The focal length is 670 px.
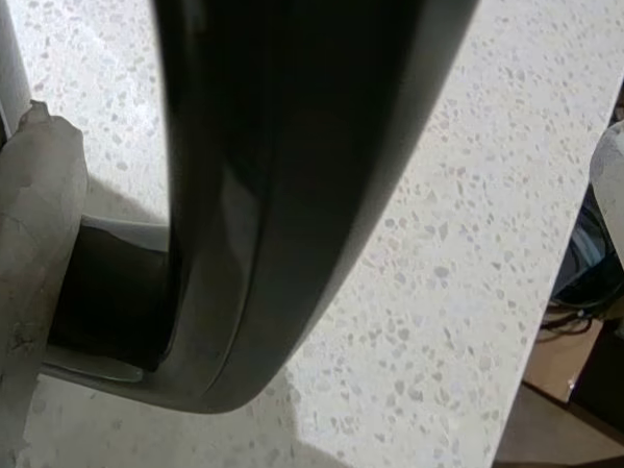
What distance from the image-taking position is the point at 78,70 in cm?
22.7

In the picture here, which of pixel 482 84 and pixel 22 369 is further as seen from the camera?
pixel 482 84

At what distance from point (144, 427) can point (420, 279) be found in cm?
9.9

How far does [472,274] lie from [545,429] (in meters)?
0.90

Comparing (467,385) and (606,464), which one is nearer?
(467,385)

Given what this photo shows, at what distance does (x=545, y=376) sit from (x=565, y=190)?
691 mm

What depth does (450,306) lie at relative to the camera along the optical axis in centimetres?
22.5

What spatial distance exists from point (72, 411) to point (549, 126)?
0.20 meters

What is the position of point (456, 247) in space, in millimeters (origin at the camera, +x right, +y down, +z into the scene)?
(50, 4, 235)

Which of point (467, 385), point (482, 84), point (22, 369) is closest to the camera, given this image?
point (22, 369)

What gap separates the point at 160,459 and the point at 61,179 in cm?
10.5

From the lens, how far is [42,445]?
17.2 centimetres

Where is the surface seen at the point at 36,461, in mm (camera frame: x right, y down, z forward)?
(-70, 57, 170)

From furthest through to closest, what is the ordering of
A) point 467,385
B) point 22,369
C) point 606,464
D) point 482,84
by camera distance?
point 606,464
point 482,84
point 467,385
point 22,369

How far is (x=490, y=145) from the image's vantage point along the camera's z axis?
0.845 feet

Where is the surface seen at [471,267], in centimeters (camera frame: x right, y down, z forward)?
(5.4, 1.1, 23.3)

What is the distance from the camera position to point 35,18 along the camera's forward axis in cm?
23.0

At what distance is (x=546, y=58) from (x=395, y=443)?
0.18m

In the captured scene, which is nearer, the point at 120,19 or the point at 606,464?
the point at 120,19

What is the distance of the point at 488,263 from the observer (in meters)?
0.23

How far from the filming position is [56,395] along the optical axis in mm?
177

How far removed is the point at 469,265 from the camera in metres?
0.23

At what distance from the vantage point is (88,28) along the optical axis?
0.769 feet
